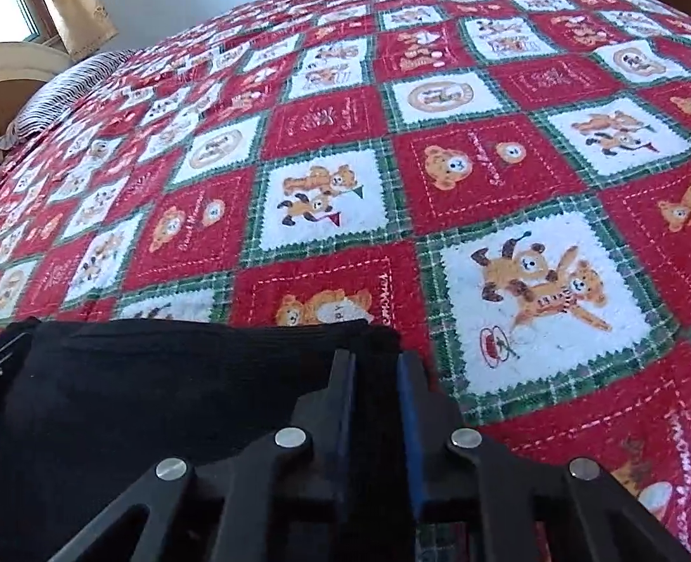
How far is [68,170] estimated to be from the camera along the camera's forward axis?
18.56 inches

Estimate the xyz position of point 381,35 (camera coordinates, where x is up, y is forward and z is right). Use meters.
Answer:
(0.293, 0.399, 0.039)

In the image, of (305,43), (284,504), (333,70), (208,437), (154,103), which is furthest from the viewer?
(154,103)

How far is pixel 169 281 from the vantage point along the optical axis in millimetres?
219

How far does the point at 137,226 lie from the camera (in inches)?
10.95

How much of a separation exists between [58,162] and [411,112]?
62.8 cm

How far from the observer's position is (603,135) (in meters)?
0.189

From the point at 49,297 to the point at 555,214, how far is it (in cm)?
37.8

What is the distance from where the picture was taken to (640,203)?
0.147 m

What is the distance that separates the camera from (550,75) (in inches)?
9.97

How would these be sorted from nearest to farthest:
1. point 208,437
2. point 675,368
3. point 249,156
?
point 675,368 < point 208,437 < point 249,156

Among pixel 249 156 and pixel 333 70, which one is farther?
pixel 333 70

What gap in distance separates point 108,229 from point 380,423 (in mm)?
304

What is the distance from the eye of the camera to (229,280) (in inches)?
8.08

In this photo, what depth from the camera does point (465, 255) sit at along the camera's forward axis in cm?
16.8

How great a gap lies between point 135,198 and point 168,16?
2311 millimetres

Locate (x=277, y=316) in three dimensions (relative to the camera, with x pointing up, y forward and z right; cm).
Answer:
(-1.7, 18.1, -3.2)

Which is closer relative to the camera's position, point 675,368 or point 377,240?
point 675,368

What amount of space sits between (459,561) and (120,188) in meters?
0.416

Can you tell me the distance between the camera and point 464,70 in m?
0.294

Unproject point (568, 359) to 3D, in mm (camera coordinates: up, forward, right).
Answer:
(-29, 120, 78)

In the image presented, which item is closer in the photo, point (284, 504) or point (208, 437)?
point (284, 504)

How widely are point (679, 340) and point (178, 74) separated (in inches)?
30.51
